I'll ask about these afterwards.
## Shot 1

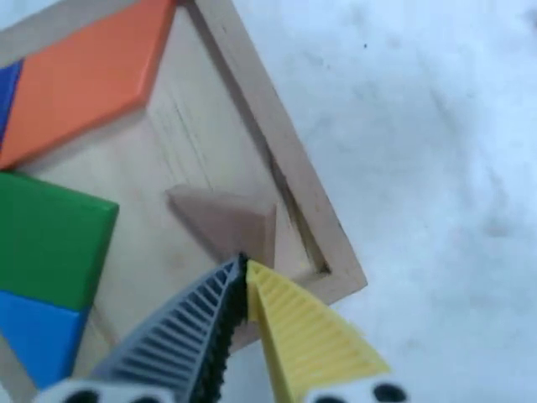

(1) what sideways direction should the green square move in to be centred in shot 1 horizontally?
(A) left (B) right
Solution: (B) right
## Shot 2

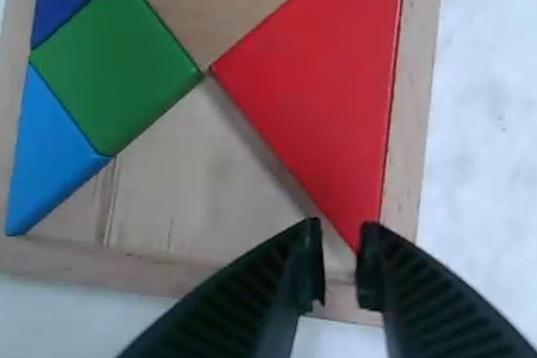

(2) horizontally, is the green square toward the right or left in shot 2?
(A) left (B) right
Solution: (A) left
